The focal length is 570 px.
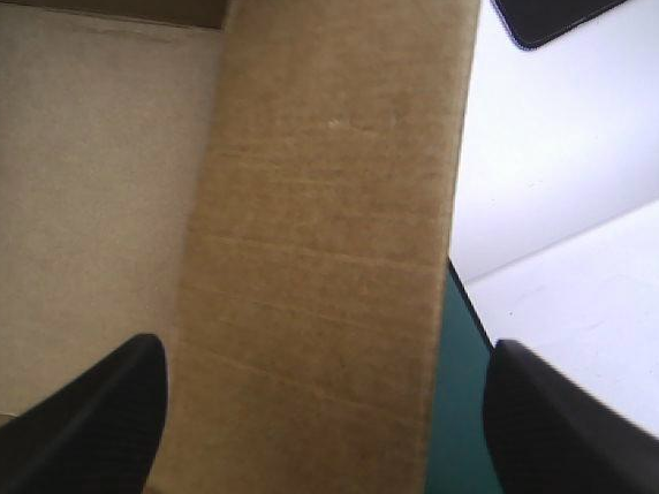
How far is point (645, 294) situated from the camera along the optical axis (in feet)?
0.824

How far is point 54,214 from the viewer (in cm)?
24.9

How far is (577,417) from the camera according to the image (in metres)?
0.089

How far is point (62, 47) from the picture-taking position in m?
0.245

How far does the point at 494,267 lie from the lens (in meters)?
0.252

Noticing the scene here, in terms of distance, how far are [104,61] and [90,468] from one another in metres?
0.204

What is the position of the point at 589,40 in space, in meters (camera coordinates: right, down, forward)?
(0.114, -0.091, 0.251)

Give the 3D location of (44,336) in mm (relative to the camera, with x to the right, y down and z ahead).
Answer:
(-125, 39, 250)

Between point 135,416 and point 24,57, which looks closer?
point 135,416

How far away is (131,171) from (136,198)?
0.040ft

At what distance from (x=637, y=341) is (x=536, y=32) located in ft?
0.463

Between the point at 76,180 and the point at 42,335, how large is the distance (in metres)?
0.070

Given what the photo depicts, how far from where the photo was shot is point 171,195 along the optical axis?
0.812ft

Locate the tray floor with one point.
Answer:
(67, 175)

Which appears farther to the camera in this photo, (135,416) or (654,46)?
(654,46)

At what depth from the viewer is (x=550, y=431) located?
9.4 cm

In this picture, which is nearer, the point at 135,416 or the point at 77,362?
the point at 135,416

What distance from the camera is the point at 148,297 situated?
0.813 feet
